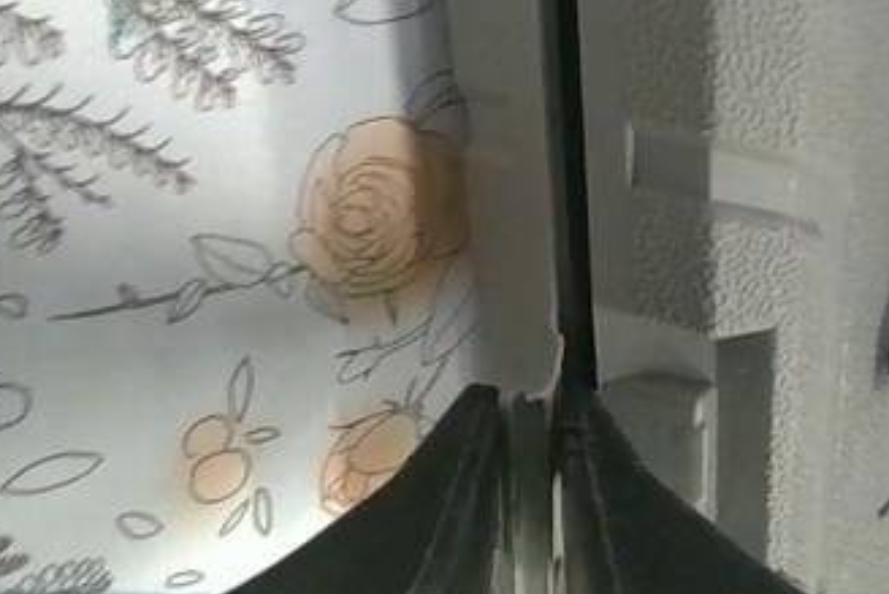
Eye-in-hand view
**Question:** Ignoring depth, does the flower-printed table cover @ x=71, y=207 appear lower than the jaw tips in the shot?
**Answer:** no

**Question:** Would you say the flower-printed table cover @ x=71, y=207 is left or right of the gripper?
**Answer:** left

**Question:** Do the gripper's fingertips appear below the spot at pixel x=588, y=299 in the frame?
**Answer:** yes

